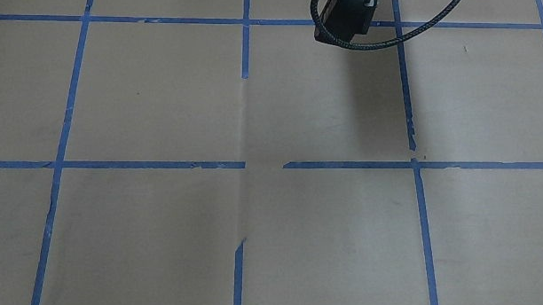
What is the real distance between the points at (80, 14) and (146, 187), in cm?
30.7
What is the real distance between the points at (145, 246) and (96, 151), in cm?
15.3
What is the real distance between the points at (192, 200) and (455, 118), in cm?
39.3
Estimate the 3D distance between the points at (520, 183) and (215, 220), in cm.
42.3
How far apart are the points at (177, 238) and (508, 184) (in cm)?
45.7
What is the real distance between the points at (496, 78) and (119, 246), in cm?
59.3
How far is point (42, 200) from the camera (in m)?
0.814
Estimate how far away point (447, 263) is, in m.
0.799
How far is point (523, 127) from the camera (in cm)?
90.3
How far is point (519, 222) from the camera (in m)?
0.829
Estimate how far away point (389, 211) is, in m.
0.828
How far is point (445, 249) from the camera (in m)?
0.807
